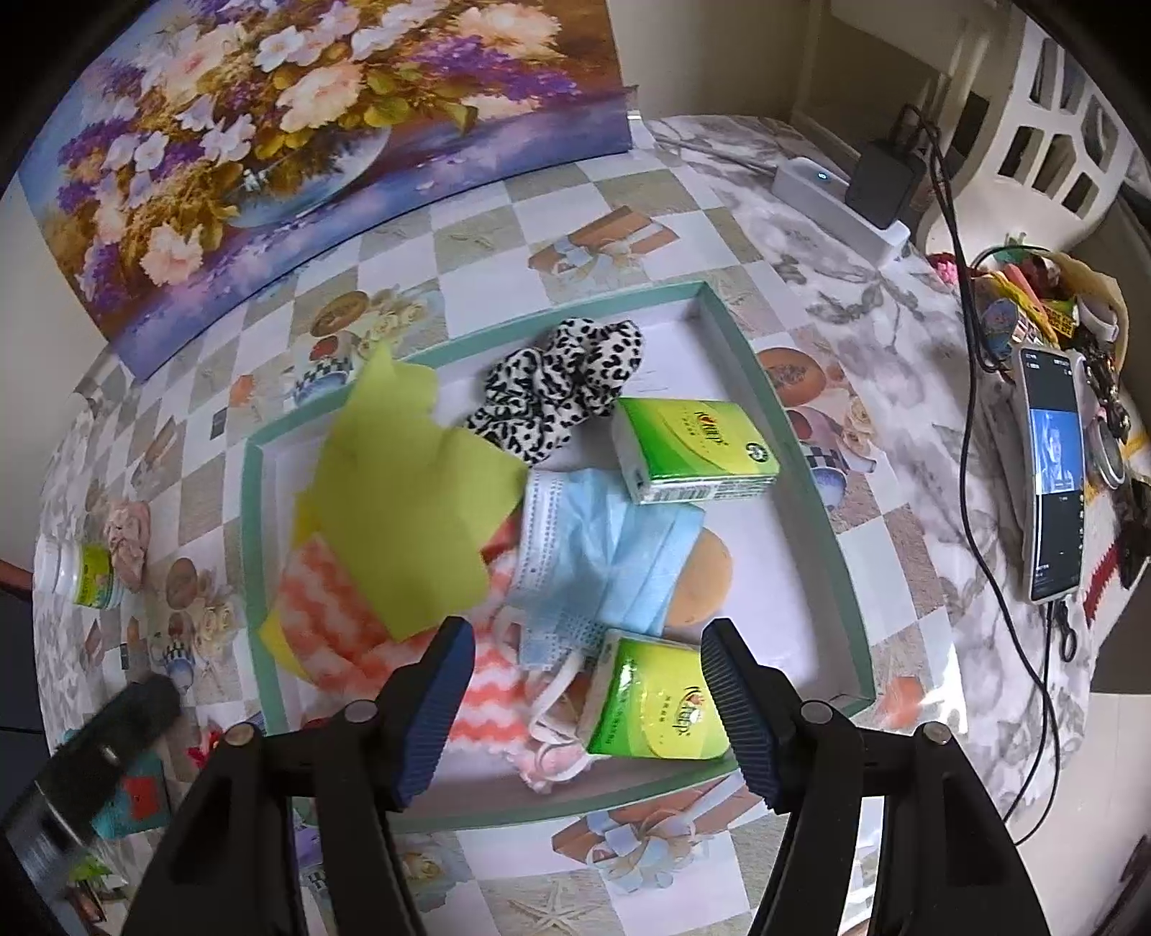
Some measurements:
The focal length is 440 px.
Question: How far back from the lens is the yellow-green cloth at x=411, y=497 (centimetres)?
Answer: 18.0

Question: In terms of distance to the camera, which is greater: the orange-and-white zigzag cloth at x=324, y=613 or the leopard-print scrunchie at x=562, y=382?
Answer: leopard-print scrunchie

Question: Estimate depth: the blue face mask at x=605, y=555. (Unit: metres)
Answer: 0.172

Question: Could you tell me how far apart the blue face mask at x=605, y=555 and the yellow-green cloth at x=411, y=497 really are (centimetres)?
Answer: 8.6

